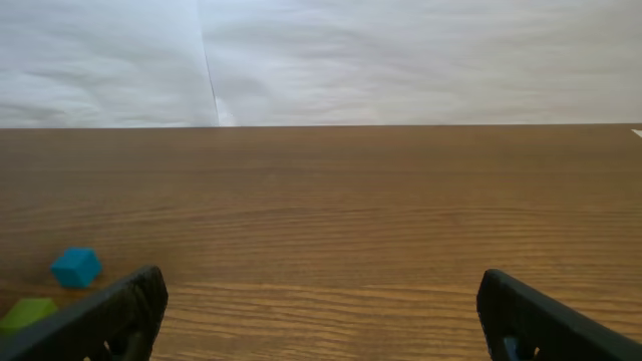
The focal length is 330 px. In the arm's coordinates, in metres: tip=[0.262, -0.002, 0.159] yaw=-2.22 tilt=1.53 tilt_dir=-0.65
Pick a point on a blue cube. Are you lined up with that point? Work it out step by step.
Blue cube: pixel (76, 266)
Where the gripper would land if lowered vertically: below the image
Gap right in the image ≈ -0.239 m
Gap up in the image ≈ 0.154 m
Image right, in the arm's axes = (cos(yaw), sin(yaw)) = (cos(-2.22), sin(-2.22)) = (-0.605, -0.797)
Image up, in the arm's axes = (-sin(yaw), cos(yaw)) = (0.797, -0.605)
Move = gap right · image right + gap up · image up = -0.239 · (-0.605, -0.797) + 0.154 · (0.797, -0.605) = (0.267, 0.097) m
New position = tip + move = (0.262, -0.002) + (0.267, 0.097) = (0.529, 0.095) m
Length of the move = √(0.267² + 0.097²) = 0.284 m
Lined up (within 0.02 m)? 0.284 ≥ 0.02, so no
